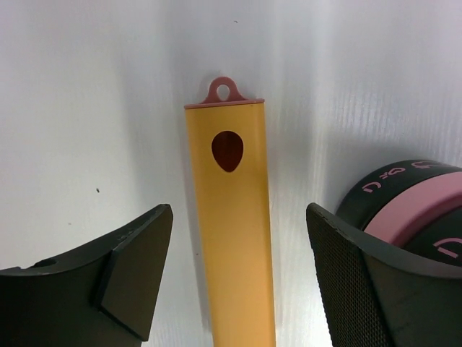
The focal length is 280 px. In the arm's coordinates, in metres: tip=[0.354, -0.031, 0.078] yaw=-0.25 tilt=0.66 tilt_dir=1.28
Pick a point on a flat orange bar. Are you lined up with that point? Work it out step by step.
Flat orange bar: pixel (231, 217)
Spot straight below the gripper: (235, 196)
Offset right in the picture: about -0.003 m
Offset up in the picture: about -0.014 m
Picture right, in the arm's axes = (cos(yaw), sin(yaw)) = (cos(-0.25), sin(-0.25)) = (0.969, -0.247)
Picture up, in the arm's axes = (-sin(yaw), cos(yaw)) = (0.247, 0.969)
Move = offset right * picture right + offset up * picture up = -0.003 * (0.969, -0.247) + (-0.014) * (0.247, 0.969) = (-0.006, -0.013) m
New position = tip + move = (0.354, -0.031) + (-0.006, -0.013) = (0.348, -0.044) m
Length of the move = sqrt((-0.006)^2 + (-0.013)^2) = 0.014 m
Lined up (within 0.02 m)? 0.014 < 0.02, so yes
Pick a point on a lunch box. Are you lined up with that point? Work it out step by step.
Lunch box: pixel (415, 210)
Spot straight below the gripper: (235, 196)
Offset right in the picture: about 0.094 m
Offset up in the picture: about 0.000 m
Picture right, in the arm's axes = (cos(yaw), sin(yaw)) = (cos(-0.25), sin(-0.25)) = (0.969, -0.247)
Picture up, in the arm's axes = (-sin(yaw), cos(yaw)) = (0.247, 0.969)
Move = offset right * picture right + offset up * picture up = 0.094 * (0.969, -0.247) + 0.000 * (0.247, 0.969) = (0.091, -0.023) m
New position = tip + move = (0.354, -0.031) + (0.091, -0.023) = (0.445, -0.054) m
Length of the move = sqrt(0.091^2 + (-0.023)^2) = 0.094 m
Lined up (within 0.02 m)? 0.094 >= 0.02, so no
